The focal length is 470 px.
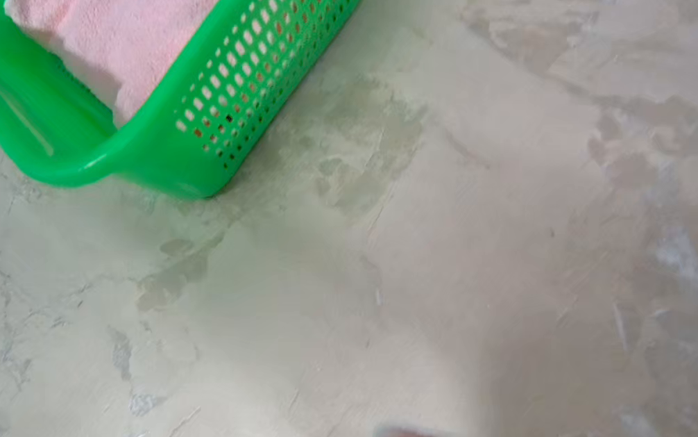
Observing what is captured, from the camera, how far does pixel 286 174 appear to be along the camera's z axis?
31.0 cm

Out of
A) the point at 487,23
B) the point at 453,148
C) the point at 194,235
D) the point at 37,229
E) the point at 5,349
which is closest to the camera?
the point at 453,148

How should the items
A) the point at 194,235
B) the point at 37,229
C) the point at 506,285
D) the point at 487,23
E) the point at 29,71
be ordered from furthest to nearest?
the point at 29,71 → the point at 37,229 → the point at 194,235 → the point at 487,23 → the point at 506,285

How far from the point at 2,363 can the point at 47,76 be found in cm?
24.4

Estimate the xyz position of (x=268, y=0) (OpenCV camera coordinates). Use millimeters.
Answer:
(-43, -109, 264)

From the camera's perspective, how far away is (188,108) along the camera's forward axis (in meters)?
0.256

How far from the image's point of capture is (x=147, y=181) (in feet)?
0.937

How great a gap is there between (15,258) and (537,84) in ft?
1.346

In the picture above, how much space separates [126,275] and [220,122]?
13.1 centimetres

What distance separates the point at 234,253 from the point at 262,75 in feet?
0.341

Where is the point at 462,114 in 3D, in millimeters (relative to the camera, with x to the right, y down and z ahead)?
(66, -55, 275)

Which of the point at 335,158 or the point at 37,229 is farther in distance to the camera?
the point at 37,229

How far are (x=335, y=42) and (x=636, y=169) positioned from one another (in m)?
0.209

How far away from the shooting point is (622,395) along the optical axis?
18.9 centimetres

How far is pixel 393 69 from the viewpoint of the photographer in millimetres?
309

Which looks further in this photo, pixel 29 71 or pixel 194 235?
pixel 29 71

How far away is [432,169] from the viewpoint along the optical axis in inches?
10.57

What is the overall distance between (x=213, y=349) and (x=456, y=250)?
0.153 m

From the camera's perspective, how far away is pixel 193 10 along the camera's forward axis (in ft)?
1.214

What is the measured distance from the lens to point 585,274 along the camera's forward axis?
0.703ft

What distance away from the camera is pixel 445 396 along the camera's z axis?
0.709 ft

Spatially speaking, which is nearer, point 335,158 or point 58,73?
point 335,158

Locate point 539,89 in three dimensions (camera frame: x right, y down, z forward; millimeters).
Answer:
(105, -66, 262)
